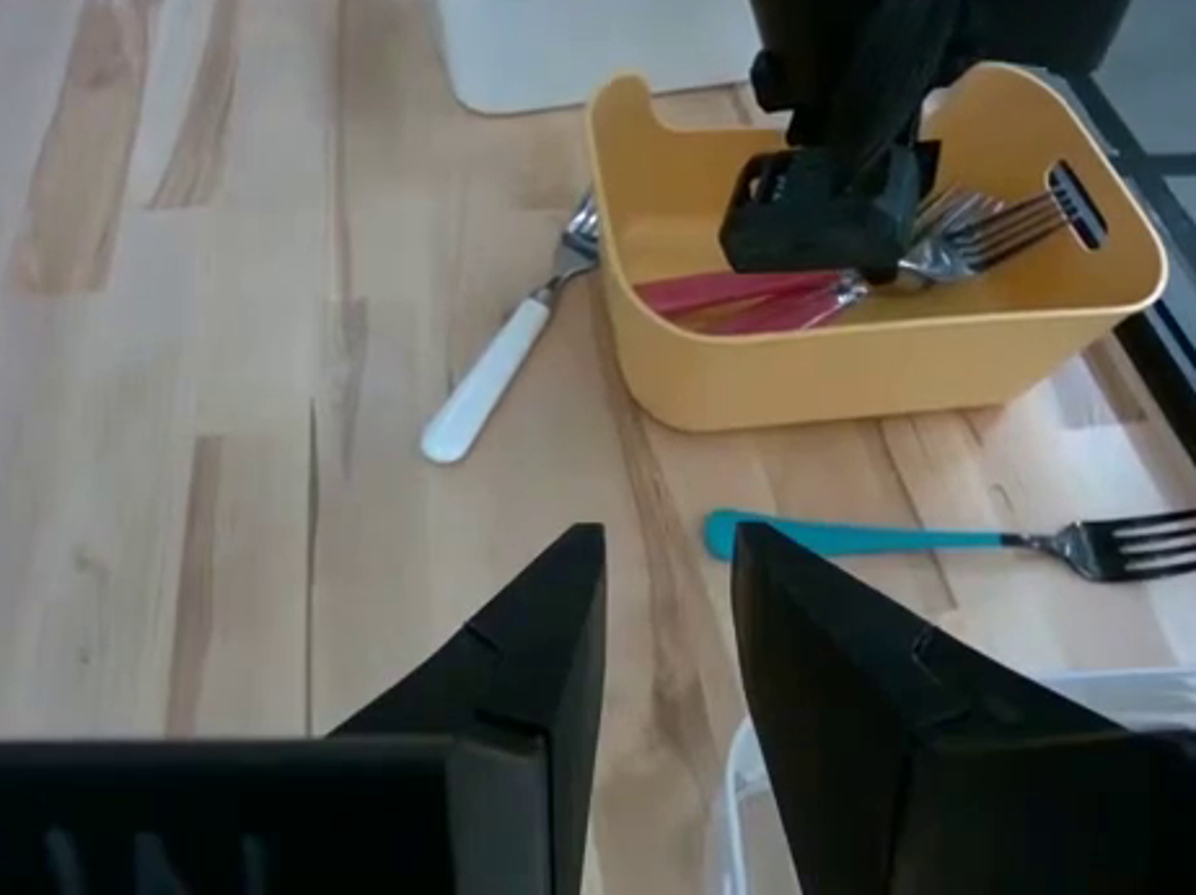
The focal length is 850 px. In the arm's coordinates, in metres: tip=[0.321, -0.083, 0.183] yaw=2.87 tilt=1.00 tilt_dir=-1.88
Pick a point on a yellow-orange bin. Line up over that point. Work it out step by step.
Yellow-orange bin: pixel (871, 353)
Going straight down, the gripper lands at: (606, 847)
Error right in the image ≈ 0.088 m
Error up in the image ≈ 0.144 m
Image right, in the arm's axes = (cos(yaw), sin(yaw)) = (cos(2.87), sin(2.87)) = (-0.963, 0.268)
Image up, in the arm's axes = (-sin(yaw), cos(yaw)) = (-0.268, -0.963)
Move = error right · image right + error up · image up = 0.088 · (-0.963, 0.268) + 0.144 · (-0.268, -0.963) = (-0.123, -0.115) m
New position = tip + move = (0.321, -0.083) + (-0.123, -0.115) = (0.198, -0.198) m
Distance to move = √((-0.123)² + (-0.115)²) = 0.168 m
Already lined up (within 0.02 m)? 0.168 ≥ 0.02, so no
